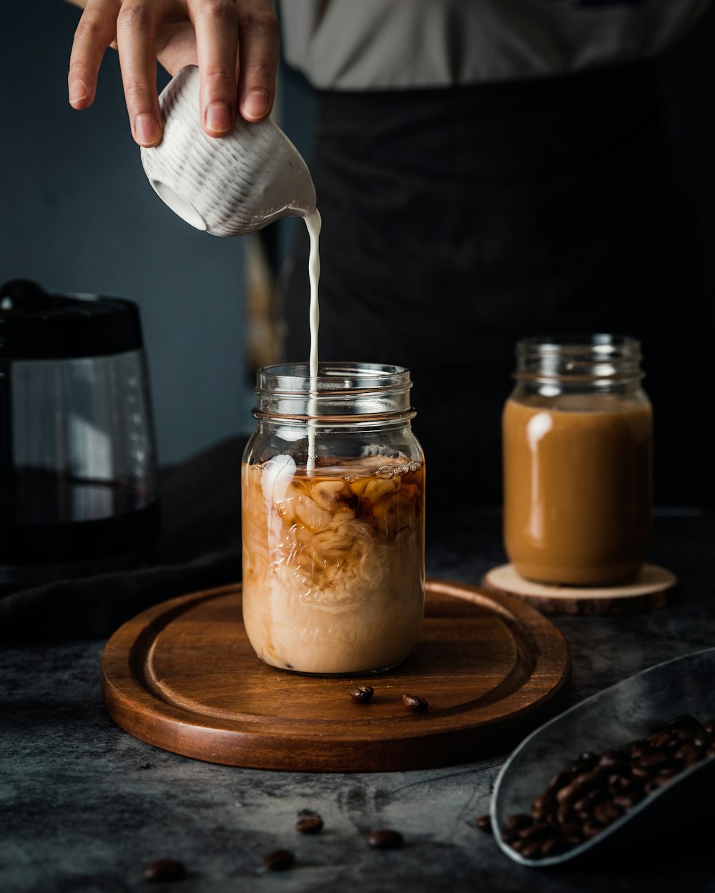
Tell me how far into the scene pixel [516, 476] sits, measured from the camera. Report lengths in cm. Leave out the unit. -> 94.6
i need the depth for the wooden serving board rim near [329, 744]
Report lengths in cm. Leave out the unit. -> 70.2
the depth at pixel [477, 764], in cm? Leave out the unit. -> 71.4
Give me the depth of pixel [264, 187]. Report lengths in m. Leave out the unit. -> 0.739
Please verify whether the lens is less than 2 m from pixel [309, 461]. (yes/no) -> yes
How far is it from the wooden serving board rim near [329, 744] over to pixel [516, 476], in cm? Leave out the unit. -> 28.7
